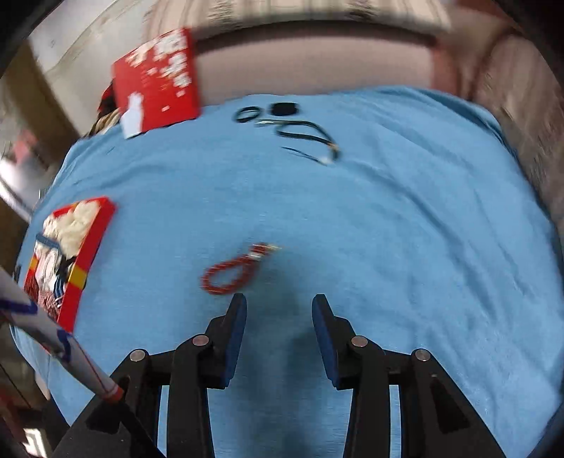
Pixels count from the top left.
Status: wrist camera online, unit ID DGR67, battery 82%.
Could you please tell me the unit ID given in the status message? The unit ID is DGR67.
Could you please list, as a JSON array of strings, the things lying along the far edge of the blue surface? ["red box lid with white pattern", "black ring-shaped item", "small black object", "dark cord-like item"]
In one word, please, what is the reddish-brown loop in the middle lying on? Cloth
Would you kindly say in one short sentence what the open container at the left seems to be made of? It seems to be made of cardboard.
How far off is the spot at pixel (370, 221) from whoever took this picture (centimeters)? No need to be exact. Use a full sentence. The image puts the spot at pixel (370, 221) at a depth of 20cm.
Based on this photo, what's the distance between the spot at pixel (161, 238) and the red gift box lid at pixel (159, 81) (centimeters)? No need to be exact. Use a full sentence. Going straight from the spot at pixel (161, 238) to the red gift box lid at pixel (159, 81) covers 38cm.
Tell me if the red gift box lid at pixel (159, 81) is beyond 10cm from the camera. yes
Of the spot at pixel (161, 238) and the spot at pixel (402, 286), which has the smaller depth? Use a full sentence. Of the spot at pixel (161, 238) and the spot at pixel (402, 286), the lower depth value goes to the spot at pixel (402, 286).
